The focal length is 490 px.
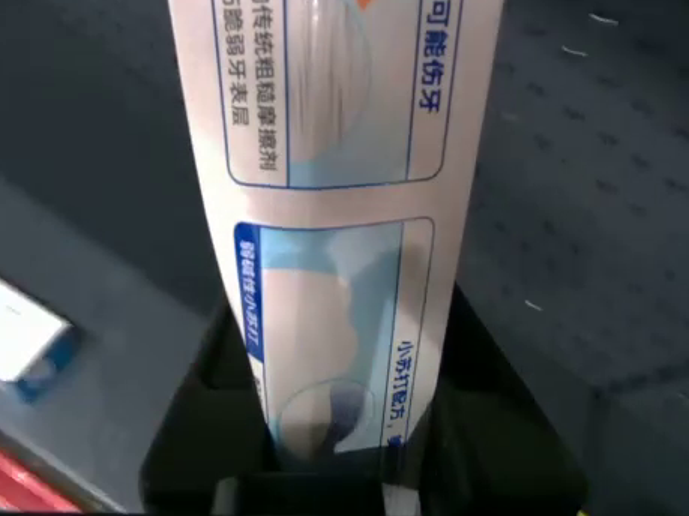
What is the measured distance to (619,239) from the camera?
36.7cm

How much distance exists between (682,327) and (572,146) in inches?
6.64

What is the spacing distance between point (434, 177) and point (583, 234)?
352 mm

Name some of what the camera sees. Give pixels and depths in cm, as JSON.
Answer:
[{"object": "toothpaste box", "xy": [330, 216], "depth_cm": 6.0}]

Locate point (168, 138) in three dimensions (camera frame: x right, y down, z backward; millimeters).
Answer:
(-151, -103, -408)

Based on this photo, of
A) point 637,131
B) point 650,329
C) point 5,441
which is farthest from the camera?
point 650,329

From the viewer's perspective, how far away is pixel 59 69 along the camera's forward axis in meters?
0.395

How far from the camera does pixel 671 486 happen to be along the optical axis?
1.415 ft

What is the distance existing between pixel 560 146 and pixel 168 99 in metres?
0.320

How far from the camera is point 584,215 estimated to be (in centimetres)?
36.6

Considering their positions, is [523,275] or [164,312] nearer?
[164,312]

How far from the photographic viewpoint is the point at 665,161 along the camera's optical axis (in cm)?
32.6

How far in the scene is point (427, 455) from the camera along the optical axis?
0.273 feet

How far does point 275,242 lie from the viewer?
0.202 feet

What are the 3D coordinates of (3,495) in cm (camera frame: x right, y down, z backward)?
(-19.8, 13.9, -26.3)

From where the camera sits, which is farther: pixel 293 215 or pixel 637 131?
pixel 637 131

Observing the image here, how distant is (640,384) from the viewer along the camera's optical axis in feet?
1.432

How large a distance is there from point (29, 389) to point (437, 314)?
296mm
